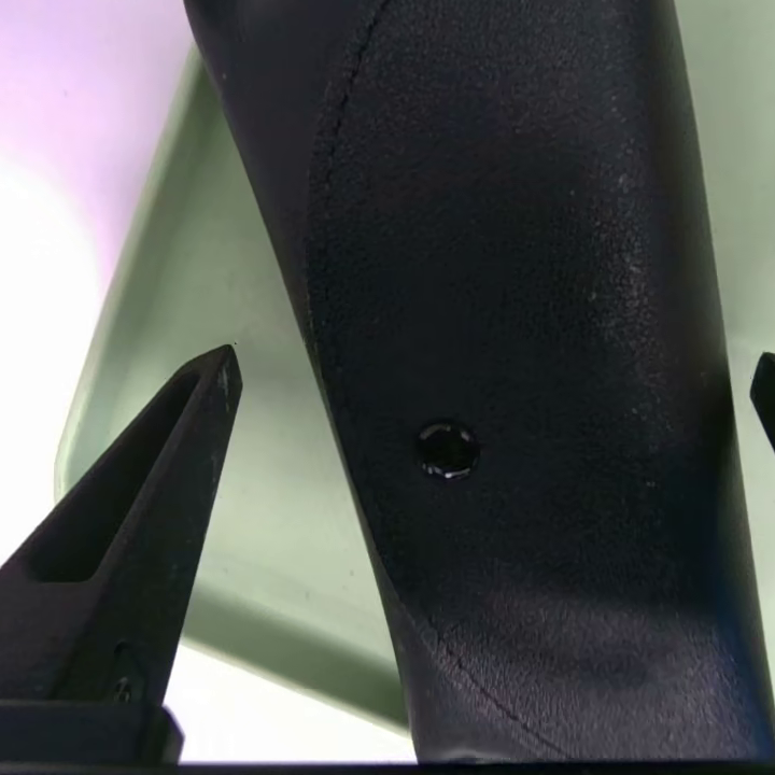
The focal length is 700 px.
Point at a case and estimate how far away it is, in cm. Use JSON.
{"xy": [505, 270], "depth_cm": 10.0}
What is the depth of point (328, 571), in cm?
16.0
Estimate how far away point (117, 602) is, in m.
0.07
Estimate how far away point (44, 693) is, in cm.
6.2
